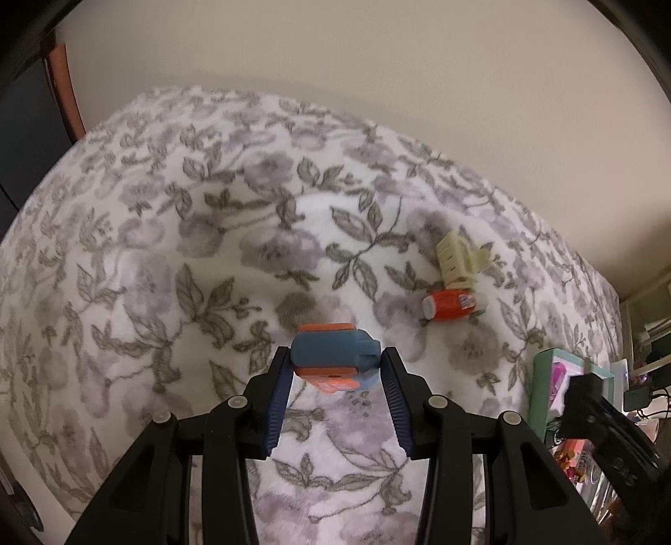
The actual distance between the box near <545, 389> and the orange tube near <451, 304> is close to 151 millimeters.
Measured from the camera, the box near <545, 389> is 187 millimeters away.
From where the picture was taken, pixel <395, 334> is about 215 millimeters away.
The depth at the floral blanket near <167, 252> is 210 millimeters.
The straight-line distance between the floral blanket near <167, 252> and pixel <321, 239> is 152 millimeters.
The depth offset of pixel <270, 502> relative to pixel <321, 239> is -101 millimeters.
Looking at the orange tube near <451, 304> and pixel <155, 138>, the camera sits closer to the orange tube near <451, 304>.
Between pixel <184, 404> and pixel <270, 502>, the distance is 101 millimeters.
